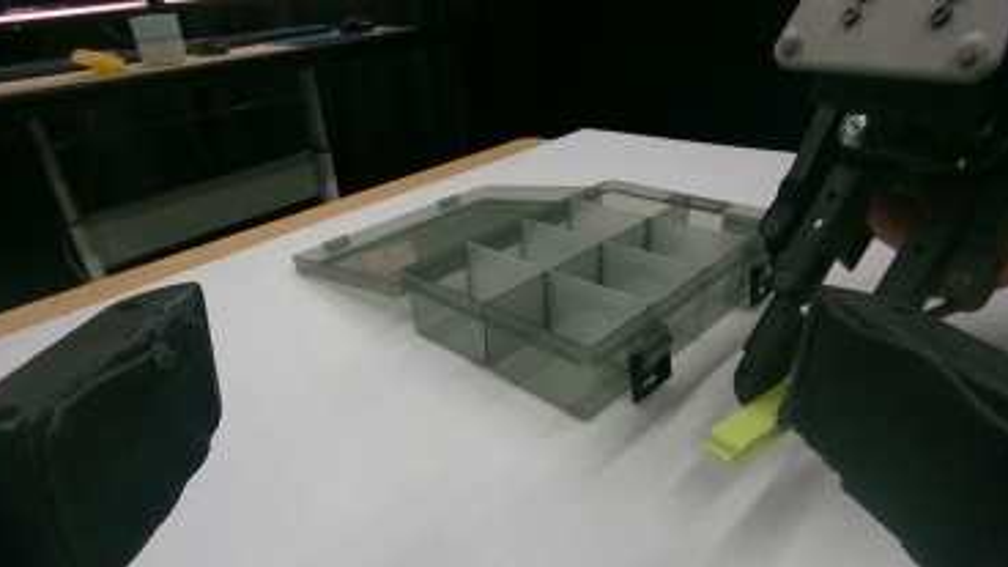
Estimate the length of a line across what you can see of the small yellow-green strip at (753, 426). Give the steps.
True size ≈ 1.5 cm
Opposite edges: (743, 410), (766, 447)
Size in the image = √((766 − 743)² + (447 − 410)²) = 44 px
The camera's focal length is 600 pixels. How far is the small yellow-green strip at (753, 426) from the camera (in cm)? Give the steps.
Depth = focal length × true size ÷ size in the image = 600 × 1.5 ÷ 44 = 20.5 cm
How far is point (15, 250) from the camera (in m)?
1.455
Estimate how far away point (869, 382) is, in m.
0.073
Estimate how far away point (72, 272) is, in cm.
155.4
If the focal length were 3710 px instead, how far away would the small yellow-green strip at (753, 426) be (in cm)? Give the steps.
Depth = focal length × true size ÷ size in the image = 3710 × 1.5 ÷ 44 = 126.5 cm
